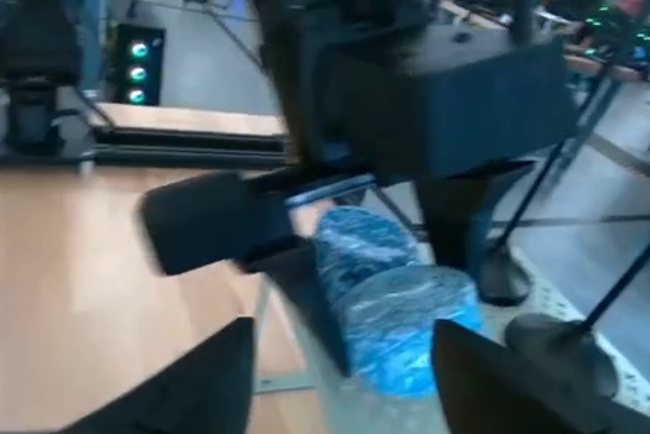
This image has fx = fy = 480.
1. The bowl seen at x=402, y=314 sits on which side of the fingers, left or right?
right
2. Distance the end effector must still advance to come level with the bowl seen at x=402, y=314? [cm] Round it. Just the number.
9
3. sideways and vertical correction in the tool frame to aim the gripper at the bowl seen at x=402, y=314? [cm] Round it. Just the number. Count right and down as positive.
[3, 4]
